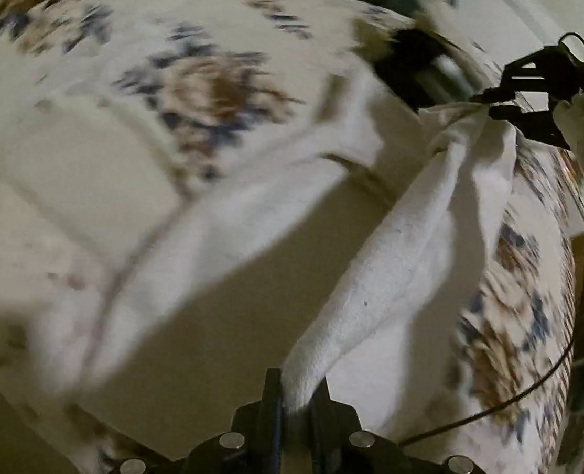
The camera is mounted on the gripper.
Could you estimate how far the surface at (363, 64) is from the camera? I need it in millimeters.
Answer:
Close to 459mm.
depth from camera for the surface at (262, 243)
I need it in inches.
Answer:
Around 9.8in.
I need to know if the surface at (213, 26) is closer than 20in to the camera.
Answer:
Yes
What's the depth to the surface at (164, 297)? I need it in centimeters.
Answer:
It's roughly 21.2cm from the lens.
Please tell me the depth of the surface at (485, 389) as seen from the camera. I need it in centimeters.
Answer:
Looks like 29.8cm.
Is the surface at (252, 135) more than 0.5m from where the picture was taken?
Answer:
No
